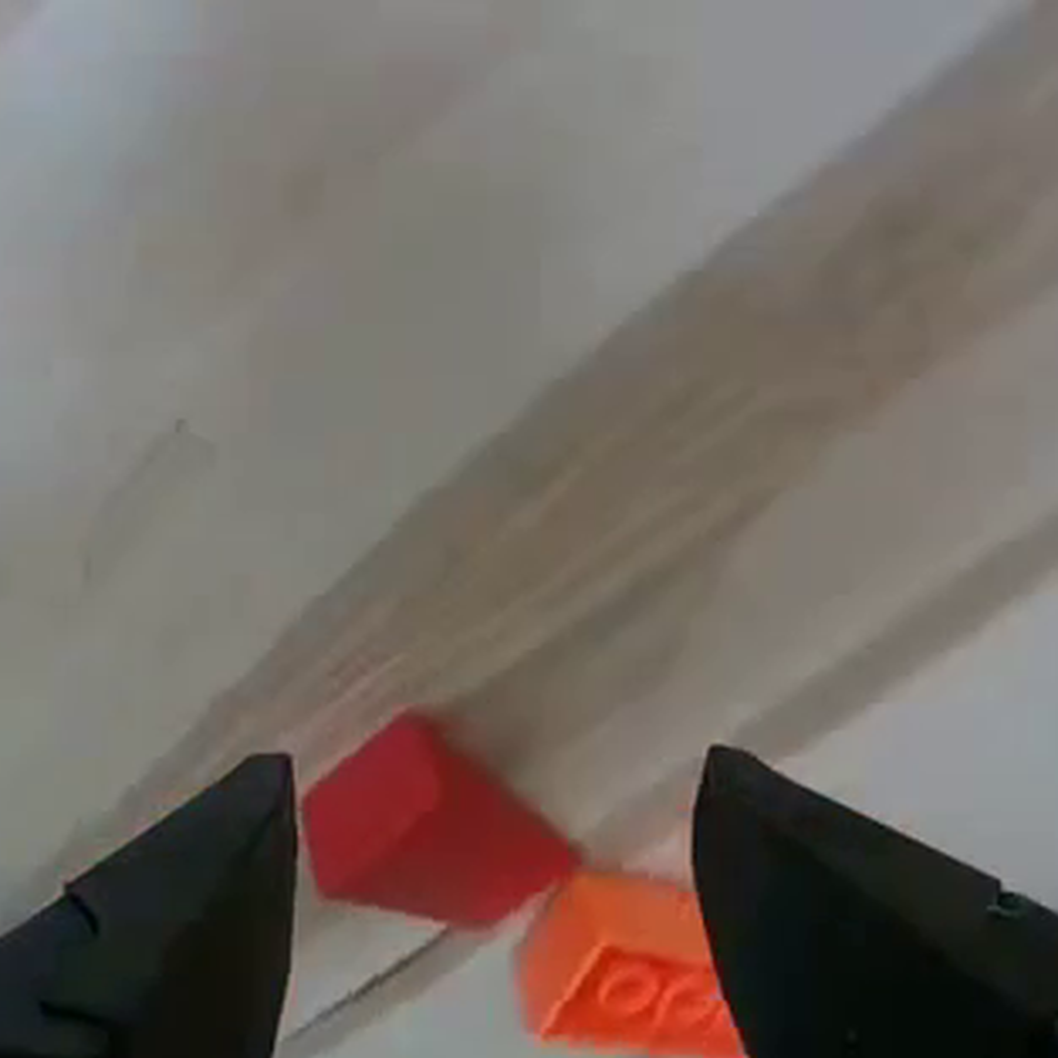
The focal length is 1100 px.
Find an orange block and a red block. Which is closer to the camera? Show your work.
Orange block: pixel (616, 975), depth ≈ 24.7 cm
Red block: pixel (427, 846), depth ≈ 21.8 cm
Comparison: 21.8 < 24.7
Closer: red block
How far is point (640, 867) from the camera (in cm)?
25.8
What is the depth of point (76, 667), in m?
0.198
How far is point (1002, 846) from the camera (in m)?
0.281
